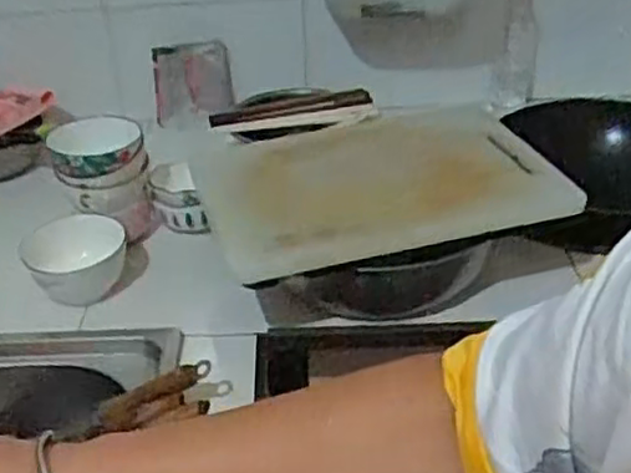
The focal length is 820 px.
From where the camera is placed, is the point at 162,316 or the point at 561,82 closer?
the point at 162,316

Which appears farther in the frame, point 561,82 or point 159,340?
point 561,82

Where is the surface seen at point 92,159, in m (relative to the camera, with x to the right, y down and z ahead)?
(-0.276, -0.095, 1.002)

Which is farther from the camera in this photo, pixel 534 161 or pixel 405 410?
pixel 534 161

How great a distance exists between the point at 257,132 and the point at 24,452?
84.4 centimetres

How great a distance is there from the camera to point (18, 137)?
1.288m

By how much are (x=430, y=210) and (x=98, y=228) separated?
17.28 inches

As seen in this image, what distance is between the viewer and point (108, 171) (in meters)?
1.033

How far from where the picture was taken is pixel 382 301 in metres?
0.925

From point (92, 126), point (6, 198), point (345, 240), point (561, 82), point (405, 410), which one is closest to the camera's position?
point (405, 410)

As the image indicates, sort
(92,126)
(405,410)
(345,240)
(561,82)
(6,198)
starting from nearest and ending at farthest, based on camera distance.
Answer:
(405,410) < (345,240) < (92,126) < (6,198) < (561,82)

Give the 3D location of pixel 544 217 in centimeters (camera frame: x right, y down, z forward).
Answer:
(24.0, -2.0, 89.6)

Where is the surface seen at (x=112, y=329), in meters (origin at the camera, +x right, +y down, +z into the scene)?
(-0.240, 0.109, 0.954)

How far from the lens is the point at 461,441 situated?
413mm

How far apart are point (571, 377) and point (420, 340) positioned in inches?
24.65

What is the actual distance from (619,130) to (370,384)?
0.871 m

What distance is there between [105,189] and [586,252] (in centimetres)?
60.7

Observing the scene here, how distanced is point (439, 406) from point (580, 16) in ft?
3.532

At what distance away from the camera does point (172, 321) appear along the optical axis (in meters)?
0.971

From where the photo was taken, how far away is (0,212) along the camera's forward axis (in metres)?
1.183

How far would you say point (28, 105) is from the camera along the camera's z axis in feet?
4.497

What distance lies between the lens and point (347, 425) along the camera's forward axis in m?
0.436

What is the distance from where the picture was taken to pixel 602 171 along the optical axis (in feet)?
3.830
